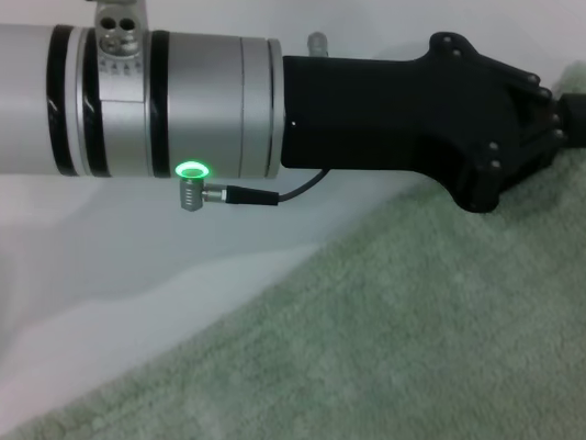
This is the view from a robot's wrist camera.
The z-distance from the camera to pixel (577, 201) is 28.0 centimeters.
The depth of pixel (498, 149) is 25.8 centimeters.
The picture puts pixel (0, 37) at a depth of 23.7 centimeters.
